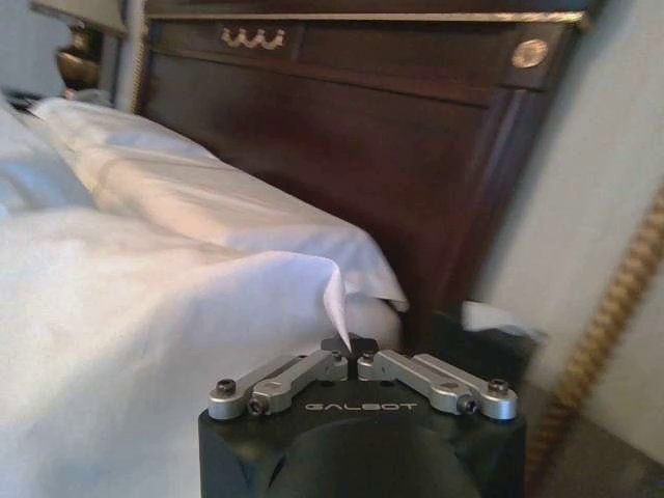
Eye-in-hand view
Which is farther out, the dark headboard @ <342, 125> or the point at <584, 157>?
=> The dark headboard @ <342, 125>.
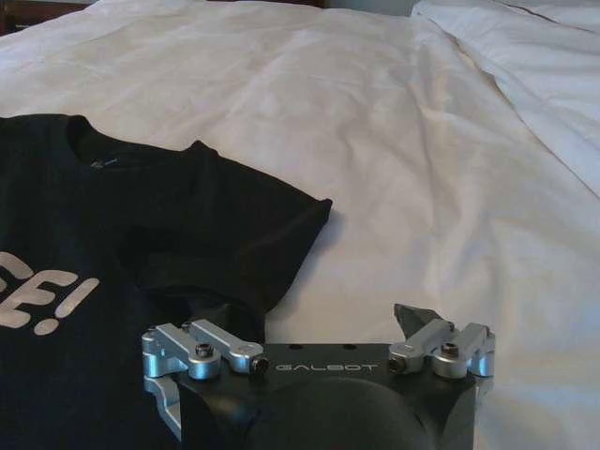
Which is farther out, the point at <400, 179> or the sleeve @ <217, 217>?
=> The point at <400, 179>.
